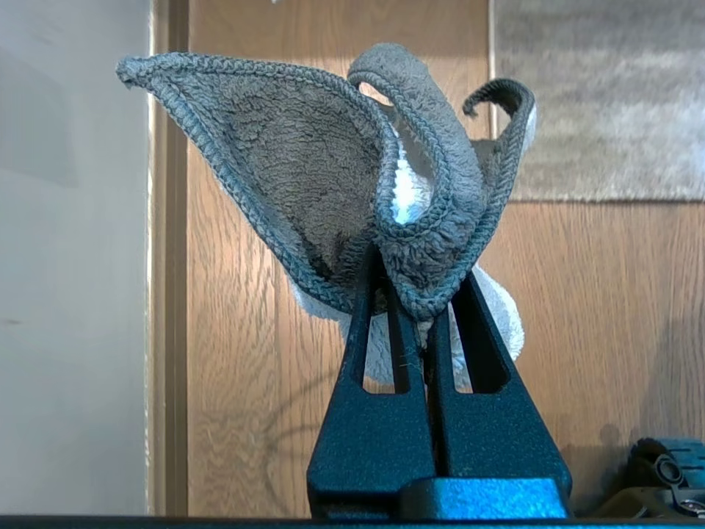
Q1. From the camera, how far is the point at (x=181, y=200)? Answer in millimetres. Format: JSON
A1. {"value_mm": 622}

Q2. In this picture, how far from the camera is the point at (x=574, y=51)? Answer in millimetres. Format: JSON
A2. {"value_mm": 607}

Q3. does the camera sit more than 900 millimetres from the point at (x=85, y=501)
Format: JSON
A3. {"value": false}

